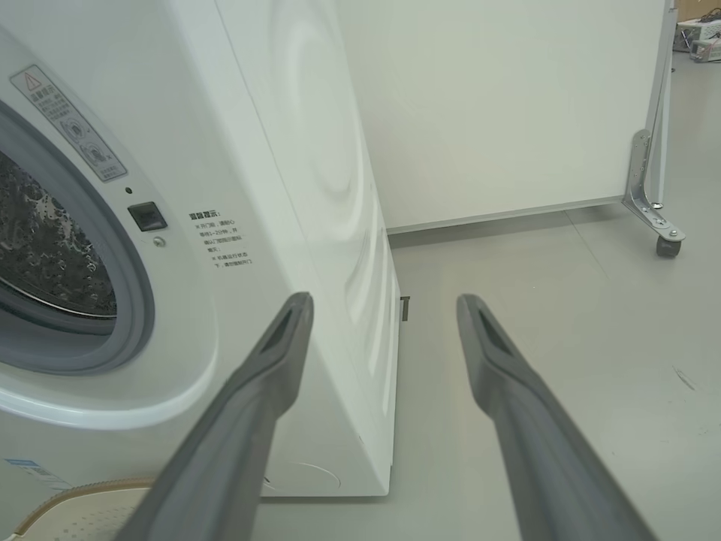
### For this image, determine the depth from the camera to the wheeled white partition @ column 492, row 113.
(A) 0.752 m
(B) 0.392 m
(A) 0.752 m

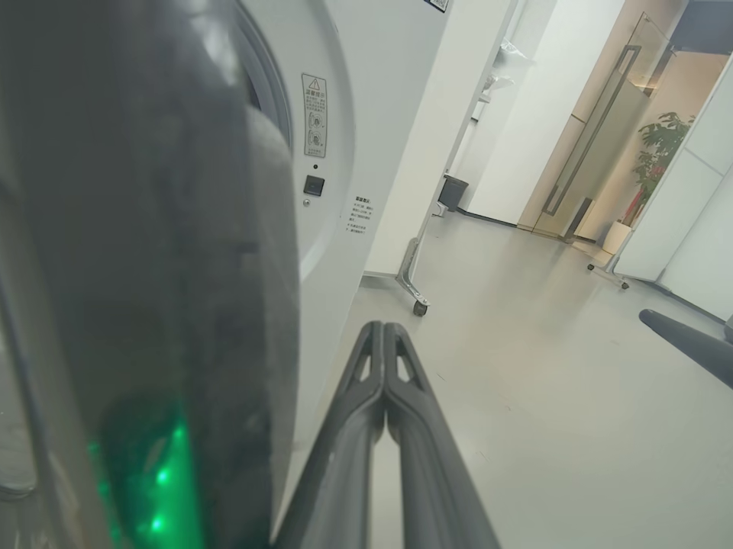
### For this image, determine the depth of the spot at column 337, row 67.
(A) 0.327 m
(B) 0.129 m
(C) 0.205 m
(A) 0.327 m

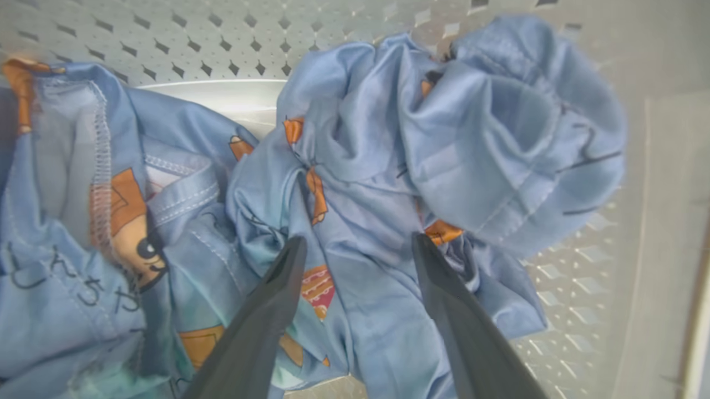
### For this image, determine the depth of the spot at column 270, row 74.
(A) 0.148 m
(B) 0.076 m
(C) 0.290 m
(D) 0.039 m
(A) 0.148 m

